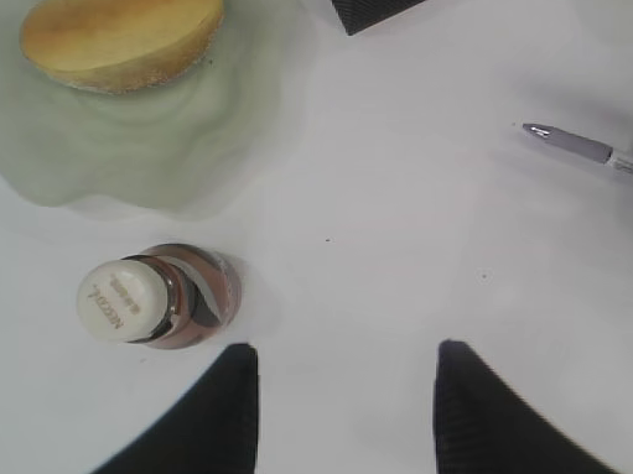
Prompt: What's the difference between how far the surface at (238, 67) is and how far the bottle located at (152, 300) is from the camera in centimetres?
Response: It's 15.5 cm farther away.

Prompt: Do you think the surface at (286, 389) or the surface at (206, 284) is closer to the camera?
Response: The surface at (206, 284) is closer to the camera.

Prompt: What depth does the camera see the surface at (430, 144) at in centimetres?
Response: Estimated at 40.8 cm.

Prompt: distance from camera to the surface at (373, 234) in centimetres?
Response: Close to 40.4 cm.

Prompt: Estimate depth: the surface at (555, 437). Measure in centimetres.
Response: It's 8.4 cm away.

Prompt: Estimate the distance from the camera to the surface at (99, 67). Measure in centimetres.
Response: Looks like 35.5 cm.

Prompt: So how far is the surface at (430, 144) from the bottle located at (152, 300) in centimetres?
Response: My estimate is 23.3 cm.

